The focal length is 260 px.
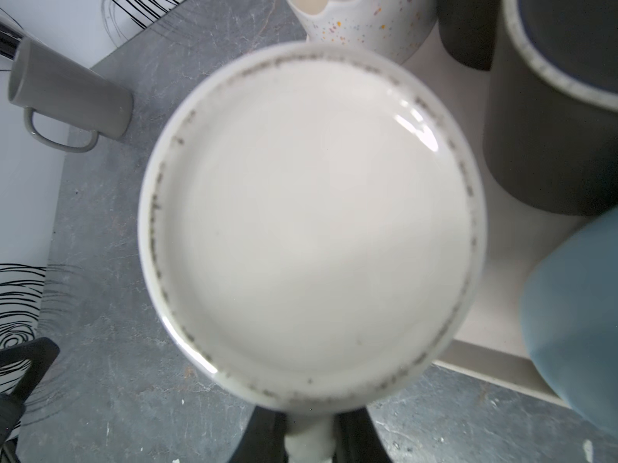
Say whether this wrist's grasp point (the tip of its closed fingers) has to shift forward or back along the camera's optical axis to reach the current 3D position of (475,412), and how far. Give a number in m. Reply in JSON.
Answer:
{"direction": "forward", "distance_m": 0.048}

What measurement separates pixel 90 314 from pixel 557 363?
1.723ft

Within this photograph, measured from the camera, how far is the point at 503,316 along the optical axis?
0.138m

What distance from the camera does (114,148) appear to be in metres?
0.415

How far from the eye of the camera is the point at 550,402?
128 millimetres

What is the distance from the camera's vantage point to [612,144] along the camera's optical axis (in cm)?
6.7

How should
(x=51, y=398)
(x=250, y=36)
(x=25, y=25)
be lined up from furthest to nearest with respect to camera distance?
(x=25, y=25) > (x=51, y=398) > (x=250, y=36)

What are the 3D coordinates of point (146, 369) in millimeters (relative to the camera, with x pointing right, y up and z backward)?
(-190, -151, -303)

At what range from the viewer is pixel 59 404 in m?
0.416

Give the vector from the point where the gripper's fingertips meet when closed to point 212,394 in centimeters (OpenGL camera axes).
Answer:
(-9.0, -9.4, -15.0)

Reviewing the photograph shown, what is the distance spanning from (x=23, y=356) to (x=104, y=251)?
0.257m

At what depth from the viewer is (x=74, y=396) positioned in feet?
1.287

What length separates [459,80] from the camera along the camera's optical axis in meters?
0.162

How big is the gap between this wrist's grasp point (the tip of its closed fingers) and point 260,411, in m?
0.034

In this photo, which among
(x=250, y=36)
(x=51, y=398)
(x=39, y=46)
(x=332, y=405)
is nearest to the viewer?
(x=332, y=405)

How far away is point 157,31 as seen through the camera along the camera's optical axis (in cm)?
38.4

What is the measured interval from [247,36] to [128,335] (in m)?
0.366

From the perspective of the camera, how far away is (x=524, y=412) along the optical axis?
0.132 meters

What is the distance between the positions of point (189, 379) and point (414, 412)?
0.714 feet

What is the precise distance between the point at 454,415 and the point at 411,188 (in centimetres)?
15.3

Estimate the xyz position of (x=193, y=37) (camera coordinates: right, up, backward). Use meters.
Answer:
(-0.148, 0.234, -0.330)

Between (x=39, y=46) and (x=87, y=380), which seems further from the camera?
(x=87, y=380)

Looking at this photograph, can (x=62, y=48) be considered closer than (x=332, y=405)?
No

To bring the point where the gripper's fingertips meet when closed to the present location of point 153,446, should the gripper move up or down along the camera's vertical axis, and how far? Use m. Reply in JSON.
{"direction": "down", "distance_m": 0.169}

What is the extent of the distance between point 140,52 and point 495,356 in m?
0.557

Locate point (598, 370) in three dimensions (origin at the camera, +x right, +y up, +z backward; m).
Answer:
(0.080, -0.036, -0.072)

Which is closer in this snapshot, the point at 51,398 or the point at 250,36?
the point at 250,36
